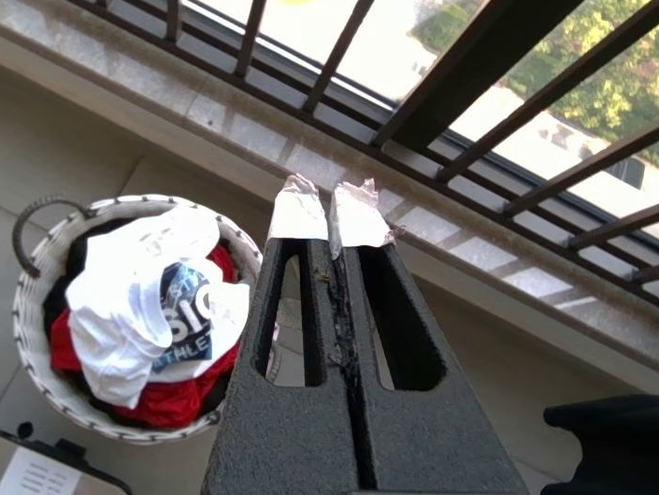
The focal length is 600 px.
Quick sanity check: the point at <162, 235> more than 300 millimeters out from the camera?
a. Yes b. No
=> a.
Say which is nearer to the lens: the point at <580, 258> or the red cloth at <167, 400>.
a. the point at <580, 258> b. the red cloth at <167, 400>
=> b.
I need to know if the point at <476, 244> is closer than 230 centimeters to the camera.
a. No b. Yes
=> b.
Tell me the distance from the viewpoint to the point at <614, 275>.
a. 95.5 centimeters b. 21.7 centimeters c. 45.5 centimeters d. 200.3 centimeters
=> a.
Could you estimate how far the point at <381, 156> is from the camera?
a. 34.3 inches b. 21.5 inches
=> a.
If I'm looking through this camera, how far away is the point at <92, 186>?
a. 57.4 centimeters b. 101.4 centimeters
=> b.
